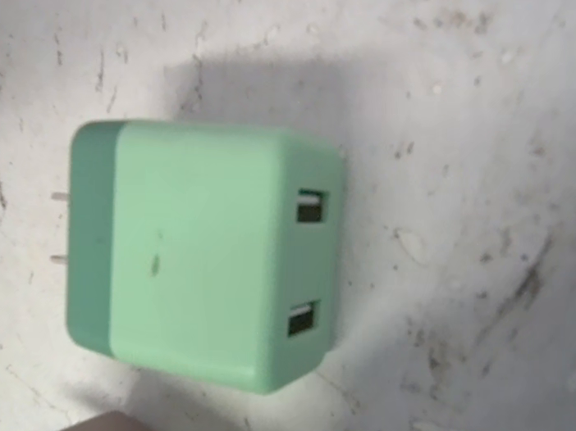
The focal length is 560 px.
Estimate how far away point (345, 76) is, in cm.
10.3
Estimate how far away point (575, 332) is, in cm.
8.7
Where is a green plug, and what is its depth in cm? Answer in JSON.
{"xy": [207, 207], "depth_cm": 8.7}
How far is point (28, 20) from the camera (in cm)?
14.4
